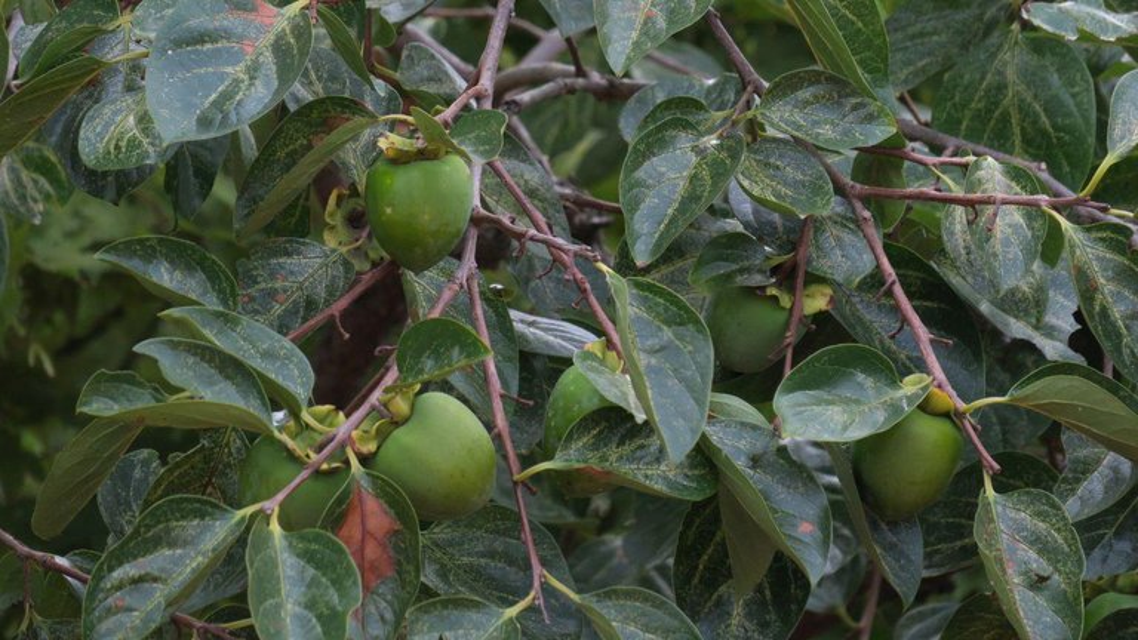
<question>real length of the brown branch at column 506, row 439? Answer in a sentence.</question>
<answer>It's about 15.6 centimeters long.</answer>
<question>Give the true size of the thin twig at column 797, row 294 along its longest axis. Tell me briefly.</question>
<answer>Approximately 8.0 centimeters.</answer>
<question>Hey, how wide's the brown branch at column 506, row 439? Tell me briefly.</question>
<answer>Close to 0.5 centimeters.</answer>
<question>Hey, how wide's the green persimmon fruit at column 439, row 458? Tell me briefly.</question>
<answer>The green persimmon fruit at column 439, row 458: about 5.4 centimeters.</answer>
